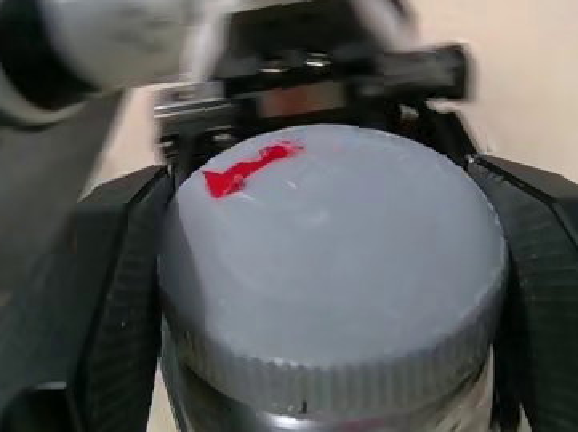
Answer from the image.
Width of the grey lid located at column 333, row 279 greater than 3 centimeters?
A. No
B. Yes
B
